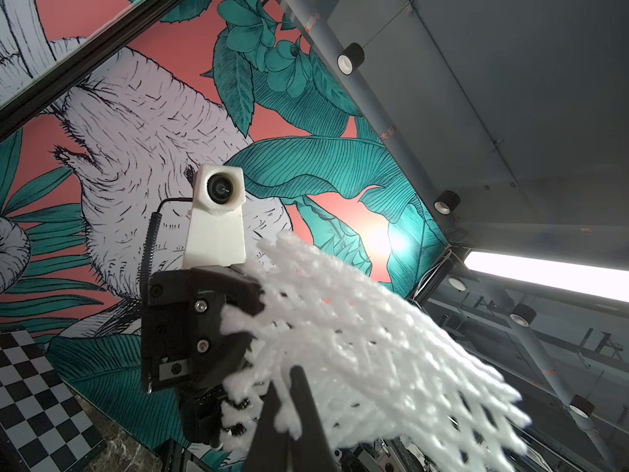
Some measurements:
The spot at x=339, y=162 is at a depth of 75.1 cm.
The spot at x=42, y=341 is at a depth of 53.4 cm.
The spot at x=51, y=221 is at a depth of 53.0 cm.
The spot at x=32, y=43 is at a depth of 43.7 cm.
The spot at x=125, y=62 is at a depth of 56.9 cm.
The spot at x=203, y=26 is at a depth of 62.2 cm.
